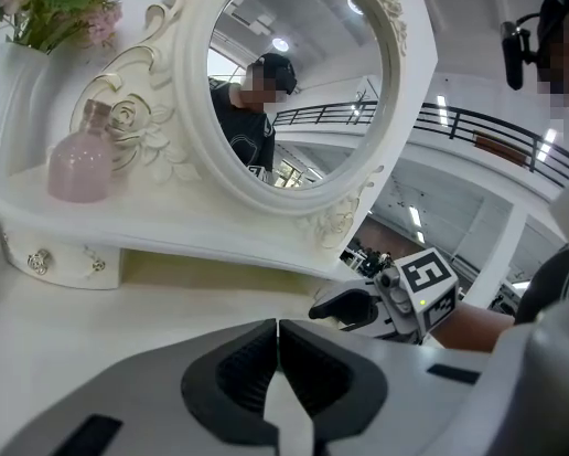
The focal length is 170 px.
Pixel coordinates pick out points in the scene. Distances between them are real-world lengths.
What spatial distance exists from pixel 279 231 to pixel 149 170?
0.912 feet

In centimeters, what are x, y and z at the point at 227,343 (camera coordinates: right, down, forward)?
(-2.7, 5.5, 6.6)

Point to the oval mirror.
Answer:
[299, 73]

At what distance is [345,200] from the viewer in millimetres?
443

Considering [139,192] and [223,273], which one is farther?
[223,273]

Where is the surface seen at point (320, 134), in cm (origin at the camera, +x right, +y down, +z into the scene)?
(89.1, -230.9, 377.6)

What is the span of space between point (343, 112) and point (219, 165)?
4894 millimetres

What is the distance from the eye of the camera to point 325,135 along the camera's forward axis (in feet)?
11.923

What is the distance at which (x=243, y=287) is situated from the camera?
0.980 ft

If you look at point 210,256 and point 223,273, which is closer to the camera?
point 210,256

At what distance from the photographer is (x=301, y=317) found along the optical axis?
30.9cm

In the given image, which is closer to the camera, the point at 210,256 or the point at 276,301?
the point at 210,256

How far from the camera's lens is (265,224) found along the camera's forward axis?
35.0 centimetres

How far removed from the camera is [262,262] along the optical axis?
0.794 ft

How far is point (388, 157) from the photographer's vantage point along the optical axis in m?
0.474

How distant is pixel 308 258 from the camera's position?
0.372 meters

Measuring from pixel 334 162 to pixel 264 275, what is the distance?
4.077m

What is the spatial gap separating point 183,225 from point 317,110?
5460 millimetres
